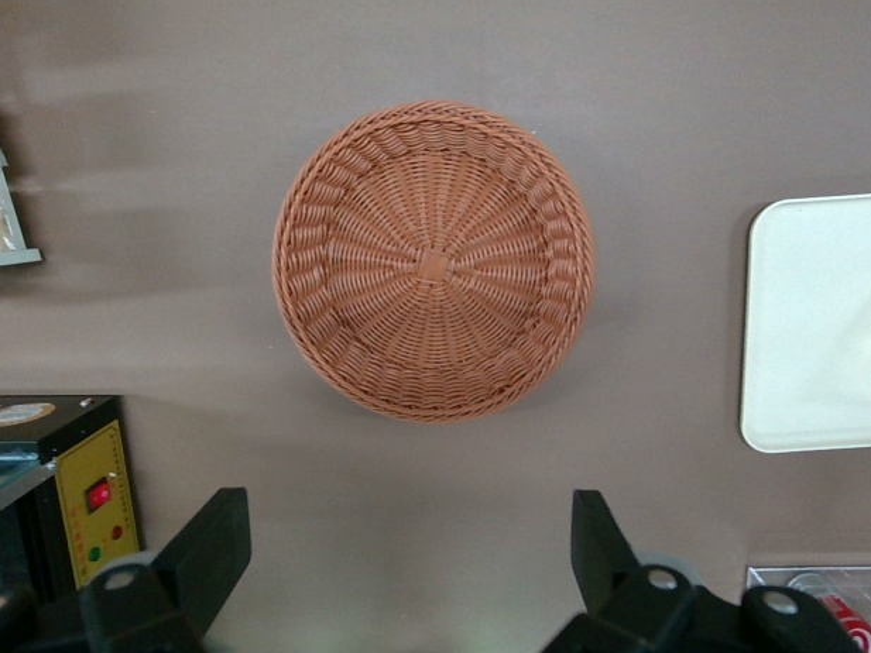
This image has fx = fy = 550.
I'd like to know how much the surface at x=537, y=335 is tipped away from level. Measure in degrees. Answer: ~47 degrees.
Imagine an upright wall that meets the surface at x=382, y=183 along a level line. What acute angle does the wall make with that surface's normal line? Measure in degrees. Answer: ~5 degrees.
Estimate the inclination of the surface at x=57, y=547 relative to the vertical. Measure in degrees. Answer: ~19 degrees.
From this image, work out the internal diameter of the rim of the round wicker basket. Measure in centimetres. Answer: ~27.5 cm.
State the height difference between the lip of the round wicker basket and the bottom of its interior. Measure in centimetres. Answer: ~4.6 cm.
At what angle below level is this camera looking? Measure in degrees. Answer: ~77 degrees.
